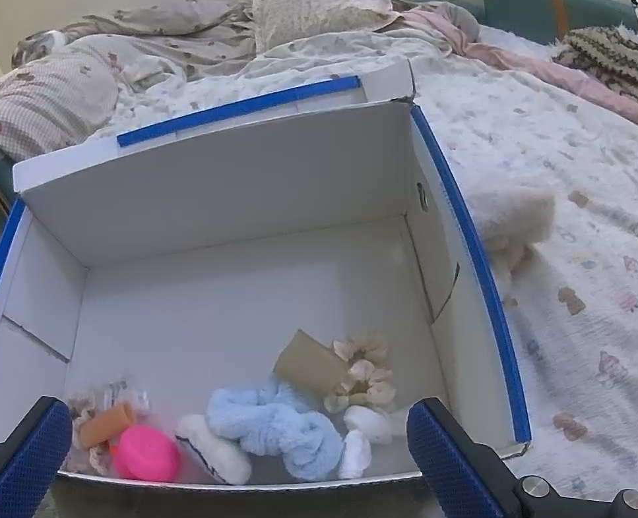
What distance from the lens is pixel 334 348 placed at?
0.290 meters

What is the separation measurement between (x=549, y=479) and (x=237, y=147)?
1.067 feet

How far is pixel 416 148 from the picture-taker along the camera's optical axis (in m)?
0.268

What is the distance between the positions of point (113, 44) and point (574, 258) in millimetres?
1290

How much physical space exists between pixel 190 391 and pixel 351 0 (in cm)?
116.8

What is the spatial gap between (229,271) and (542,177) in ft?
1.355

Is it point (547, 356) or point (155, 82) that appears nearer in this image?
point (547, 356)

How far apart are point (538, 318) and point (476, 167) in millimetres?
262

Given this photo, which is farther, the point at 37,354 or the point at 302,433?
the point at 37,354

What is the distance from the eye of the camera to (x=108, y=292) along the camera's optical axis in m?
0.359

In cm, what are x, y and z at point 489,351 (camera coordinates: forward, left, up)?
(18.9, -8.7, -4.4)

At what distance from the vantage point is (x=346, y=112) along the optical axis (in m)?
0.275

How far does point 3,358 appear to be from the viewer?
0.765 ft

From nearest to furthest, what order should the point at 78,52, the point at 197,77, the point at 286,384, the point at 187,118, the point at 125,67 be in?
1. the point at 286,384
2. the point at 187,118
3. the point at 78,52
4. the point at 125,67
5. the point at 197,77

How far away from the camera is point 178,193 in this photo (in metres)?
0.316

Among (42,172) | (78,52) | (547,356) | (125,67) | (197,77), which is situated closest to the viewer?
(547,356)

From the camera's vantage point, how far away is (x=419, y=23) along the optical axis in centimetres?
97.8

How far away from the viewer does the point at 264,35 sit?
42.78 inches

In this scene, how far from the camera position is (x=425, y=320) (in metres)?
0.305

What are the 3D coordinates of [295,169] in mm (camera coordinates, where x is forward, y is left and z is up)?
(311, 17, 70)

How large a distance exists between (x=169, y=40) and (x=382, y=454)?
1520mm

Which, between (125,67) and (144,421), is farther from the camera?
(125,67)

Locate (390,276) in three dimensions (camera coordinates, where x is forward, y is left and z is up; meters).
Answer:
(0.331, -0.059, -0.014)
